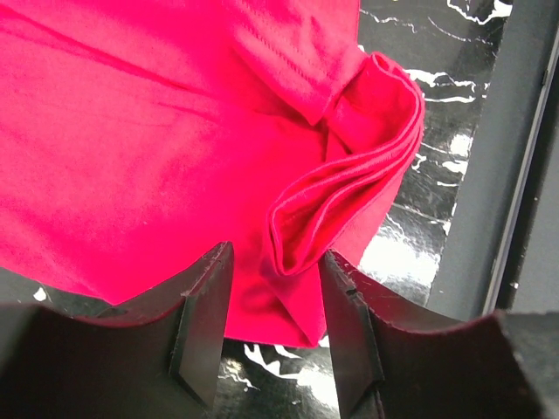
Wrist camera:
point x=274, y=329 depth value: 16 cm
point x=490, y=226 z-depth: 19 cm
point x=257, y=39 camera depth: 14 cm
point x=17, y=109 to point x=317, y=328 dist: 20 cm
